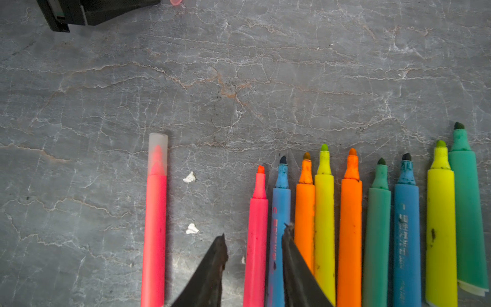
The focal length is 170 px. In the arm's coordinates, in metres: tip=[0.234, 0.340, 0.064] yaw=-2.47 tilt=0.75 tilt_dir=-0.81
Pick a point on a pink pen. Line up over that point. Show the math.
Pink pen: at (256, 212)
Spot straight below the gripper: (254, 233)
Gap right in the image ≈ 0.001 m
Gap up in the image ≈ 0.013 m
Image right, in the arm's axes = (cos(yaw), sin(yaw)) = (cos(-2.47), sin(-2.47)) = (-0.783, -0.622)
Image up, in the arm's axes = (-sin(yaw), cos(yaw)) = (0.622, -0.783)
Move = gap right × image right + gap up × image up = 0.001 × (-0.783, -0.622) + 0.013 × (0.622, -0.783) = (0.007, -0.011) m
Goal = tip + move = (0.234, 0.340) + (0.007, -0.011) = (0.241, 0.329) m
Distance to move = √(0.007² + (-0.011)²) = 0.013 m
Already lined up (within 0.02 m)? 0.013 < 0.02, so yes
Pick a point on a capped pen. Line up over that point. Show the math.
Capped pen: at (155, 225)
Spot straight below the gripper: (254, 233)
Gap right in the image ≈ -0.080 m
Gap up in the image ≈ 0.004 m
Image right, in the arm's axes = (cos(yaw), sin(yaw)) = (cos(-2.47), sin(-2.47)) = (-0.783, -0.622)
Image up, in the arm's axes = (-sin(yaw), cos(yaw)) = (0.622, -0.783)
Move = gap right × image right + gap up × image up = -0.080 × (-0.783, -0.622) + 0.004 × (0.622, -0.783) = (0.065, 0.047) m
Goal = tip + move = (0.234, 0.340) + (0.065, 0.047) = (0.299, 0.387) m
Distance to move = √(0.065² + 0.047²) = 0.080 m
Already lined up (within 0.02 m)? 0.080 ≥ 0.02, so no
